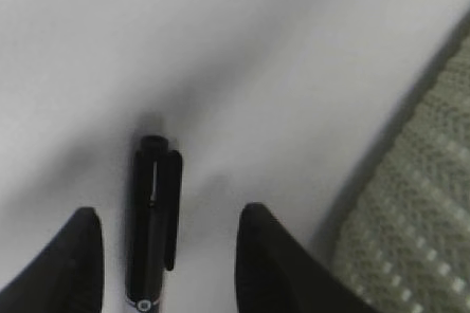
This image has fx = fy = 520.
Prompt: How far ahead along the tool axis is the pen from the TCP?
Options: 0.2 inches | 0.8 inches | 0.4 inches
Response: 0.8 inches

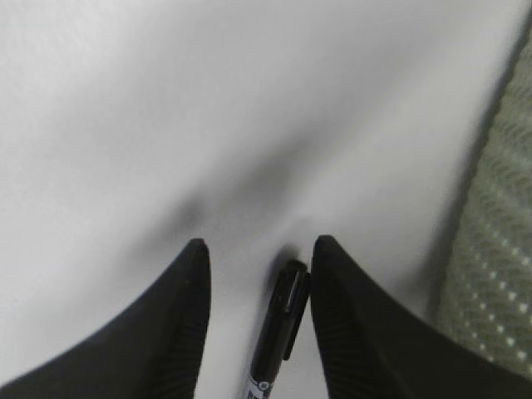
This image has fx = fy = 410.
Prompt: How far ahead along the tool axis is the pen from the TCP (inches)?
Response: 0.5 inches

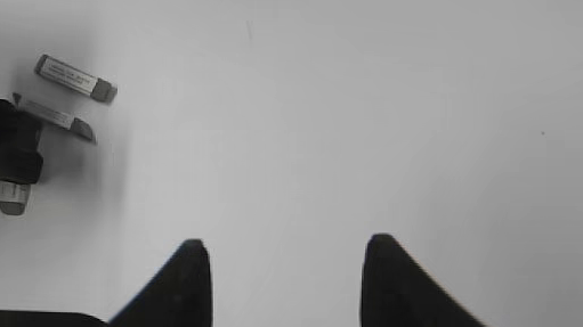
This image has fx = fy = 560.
Prompt: How far ahead along the tool axis is the eraser at column 48, row 67 from the TCP?
Options: 5.8 inches | 12.7 inches
Response: 12.7 inches

